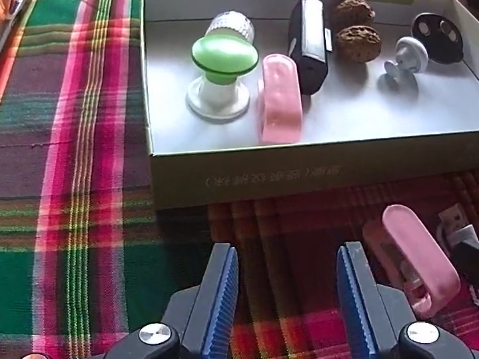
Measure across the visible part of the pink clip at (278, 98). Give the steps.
True size ≈ 2.0 cm
Edges: (260, 98), (301, 99)
Size in pixels = √((301 − 260)² + (99 − 98)²) = 41 px
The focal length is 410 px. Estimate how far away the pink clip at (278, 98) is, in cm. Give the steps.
Depth = focal length × true size ÷ size in pixels = 410 × 2.0 ÷ 41 = 20.0 cm
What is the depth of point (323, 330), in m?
0.15
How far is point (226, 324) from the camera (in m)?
0.09
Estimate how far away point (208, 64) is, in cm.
18.4
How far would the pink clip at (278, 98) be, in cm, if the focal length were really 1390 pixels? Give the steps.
Depth = focal length × true size ÷ size in pixels = 1390 × 2.0 ÷ 41 = 67.8 cm
